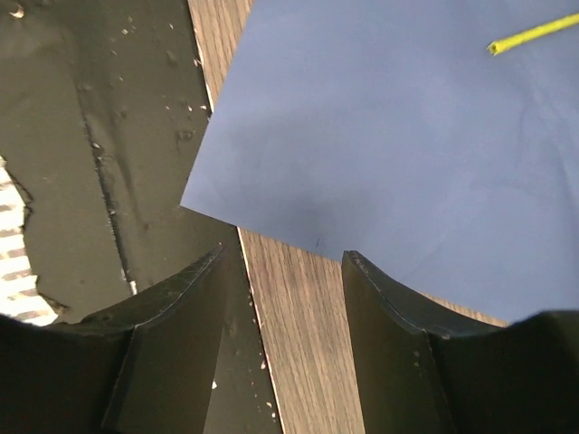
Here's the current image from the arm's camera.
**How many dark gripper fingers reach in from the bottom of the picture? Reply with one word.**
Two

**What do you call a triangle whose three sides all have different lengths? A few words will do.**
A scalene triangle

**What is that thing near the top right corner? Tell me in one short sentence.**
It is a thin yellow stick-like object.

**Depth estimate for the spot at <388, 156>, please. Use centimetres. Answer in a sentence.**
In this image, the depth of the spot at <388, 156> is roughly 19.8 centimetres.

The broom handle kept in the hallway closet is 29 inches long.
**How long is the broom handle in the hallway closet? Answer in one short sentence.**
The broom handle is 29 inches long.

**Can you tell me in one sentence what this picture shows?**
A dark gripper hovers over a blue-grey sheet on a wood-grain surface, with a shiny dark area and a pale striped piece to the left and a thin yellow object at the top right.

